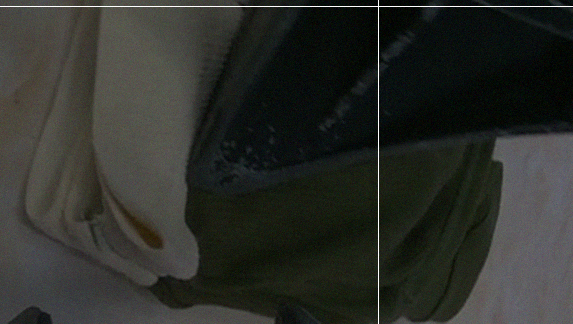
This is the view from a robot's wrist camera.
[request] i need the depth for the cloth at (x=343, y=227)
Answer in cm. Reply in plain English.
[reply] Seen from the camera, the cloth at (x=343, y=227) lies at a depth of 21.1cm.
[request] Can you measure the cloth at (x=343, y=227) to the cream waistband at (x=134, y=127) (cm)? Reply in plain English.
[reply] The cloth at (x=343, y=227) and the cream waistband at (x=134, y=127) are 7.8cm apart.
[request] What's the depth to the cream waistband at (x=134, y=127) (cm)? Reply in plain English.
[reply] From the viewpoint of this photo, the cream waistband at (x=134, y=127) is 15.6cm away.
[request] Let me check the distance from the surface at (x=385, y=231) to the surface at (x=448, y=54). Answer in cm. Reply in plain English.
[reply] The real-world distance between the surface at (x=385, y=231) and the surface at (x=448, y=54) is approximately 8.2cm.
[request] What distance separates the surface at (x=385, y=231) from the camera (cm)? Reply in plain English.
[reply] From the lens, the surface at (x=385, y=231) is about 21.9cm away.
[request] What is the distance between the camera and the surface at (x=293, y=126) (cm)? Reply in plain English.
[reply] Seen from the camera, the surface at (x=293, y=126) lies at a depth of 16.3cm.
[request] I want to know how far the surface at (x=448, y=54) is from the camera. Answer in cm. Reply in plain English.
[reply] Measured from the camera, the surface at (x=448, y=54) is 14.9cm away.
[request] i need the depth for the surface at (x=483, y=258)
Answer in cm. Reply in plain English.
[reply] The photo places the surface at (x=483, y=258) at a depth of 33.9cm.
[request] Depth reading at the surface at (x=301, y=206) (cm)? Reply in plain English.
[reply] The estimated depth of the surface at (x=301, y=206) from the camera is 20.2cm.
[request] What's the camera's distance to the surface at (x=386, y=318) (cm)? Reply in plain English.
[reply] From the lens, the surface at (x=386, y=318) is about 24.7cm away.
